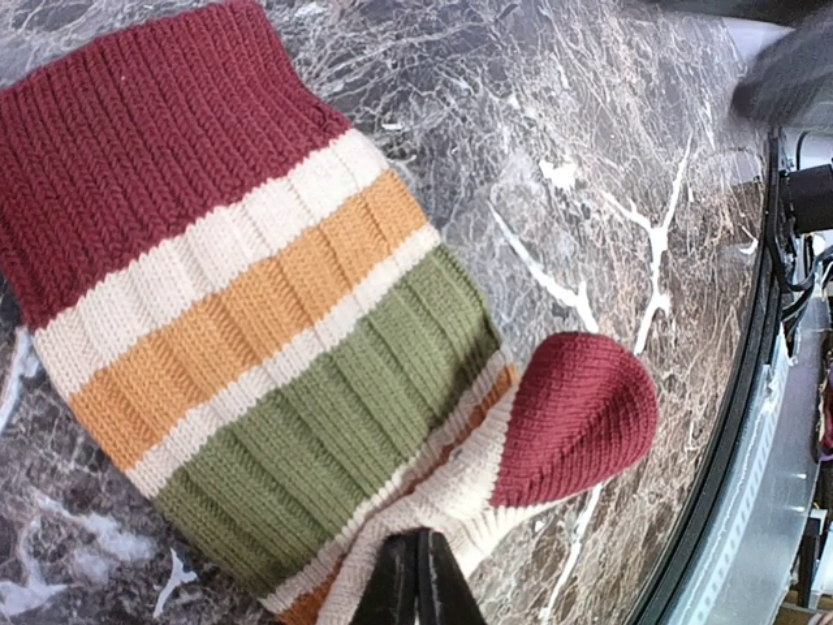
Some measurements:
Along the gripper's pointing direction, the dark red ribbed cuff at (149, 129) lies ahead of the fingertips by 1.3 centimetres.
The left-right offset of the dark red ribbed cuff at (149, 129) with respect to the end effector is 4.8 centimetres left.
